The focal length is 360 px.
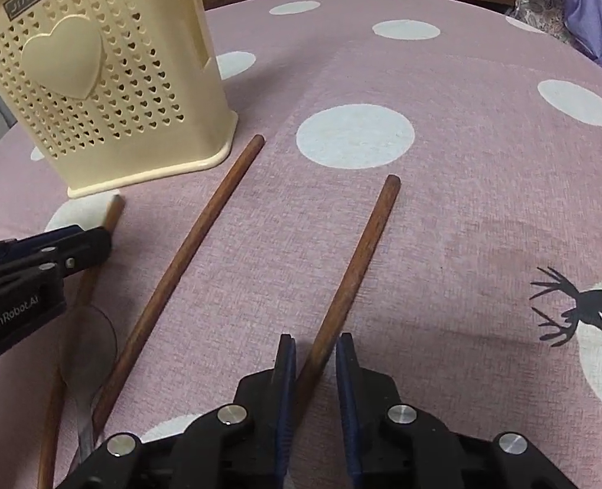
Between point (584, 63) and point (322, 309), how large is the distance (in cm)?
36.0

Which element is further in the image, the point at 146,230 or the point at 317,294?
the point at 146,230

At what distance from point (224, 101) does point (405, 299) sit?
0.559ft

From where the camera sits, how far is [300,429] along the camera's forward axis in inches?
4.48

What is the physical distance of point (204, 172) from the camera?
0.693 ft

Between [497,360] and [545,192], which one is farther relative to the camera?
[545,192]

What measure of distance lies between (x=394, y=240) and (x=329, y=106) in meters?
0.123

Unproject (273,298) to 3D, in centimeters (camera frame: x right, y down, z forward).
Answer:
(-1.2, 2.2, 14.9)

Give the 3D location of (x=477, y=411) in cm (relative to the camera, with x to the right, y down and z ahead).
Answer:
(6.0, 5.8, 10.5)

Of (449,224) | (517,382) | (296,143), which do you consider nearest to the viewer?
(517,382)

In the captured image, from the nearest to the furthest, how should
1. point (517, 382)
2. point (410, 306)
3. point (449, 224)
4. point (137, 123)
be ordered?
point (517, 382) → point (410, 306) → point (449, 224) → point (137, 123)

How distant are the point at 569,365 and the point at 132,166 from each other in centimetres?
25.6

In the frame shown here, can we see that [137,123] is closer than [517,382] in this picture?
No

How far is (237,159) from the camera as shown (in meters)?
0.203

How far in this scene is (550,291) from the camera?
0.125 meters

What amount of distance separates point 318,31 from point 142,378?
14.10 inches

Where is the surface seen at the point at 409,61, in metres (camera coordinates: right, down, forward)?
(0.088, -0.153, 0.265)

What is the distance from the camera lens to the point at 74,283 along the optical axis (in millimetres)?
176

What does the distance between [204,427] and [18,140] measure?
1.598 feet

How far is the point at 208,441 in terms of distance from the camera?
6.6cm

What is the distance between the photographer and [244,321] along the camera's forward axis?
0.144 metres

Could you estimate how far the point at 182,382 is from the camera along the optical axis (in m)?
0.132

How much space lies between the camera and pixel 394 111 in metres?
0.218
